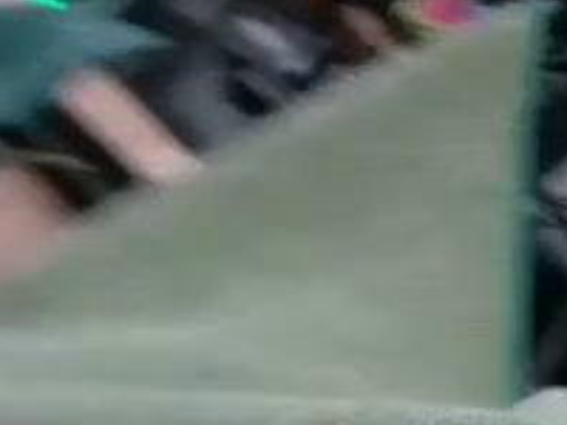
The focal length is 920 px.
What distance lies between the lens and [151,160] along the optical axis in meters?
0.808

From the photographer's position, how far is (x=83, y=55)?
452 mm

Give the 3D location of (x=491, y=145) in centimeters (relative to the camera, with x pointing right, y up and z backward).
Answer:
(3.5, 1.1, -15.3)

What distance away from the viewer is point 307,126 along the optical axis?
163mm

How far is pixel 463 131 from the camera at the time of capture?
157 mm

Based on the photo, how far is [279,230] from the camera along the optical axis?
0.151 m

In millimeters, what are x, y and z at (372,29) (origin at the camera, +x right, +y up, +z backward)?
(167, 327, -1717)

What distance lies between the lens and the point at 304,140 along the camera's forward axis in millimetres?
161

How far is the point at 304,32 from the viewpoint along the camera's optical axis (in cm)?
170.0

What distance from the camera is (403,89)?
0.165 meters

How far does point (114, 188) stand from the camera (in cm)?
74.2

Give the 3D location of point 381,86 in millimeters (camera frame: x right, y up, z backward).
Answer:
(18, 22, -167)
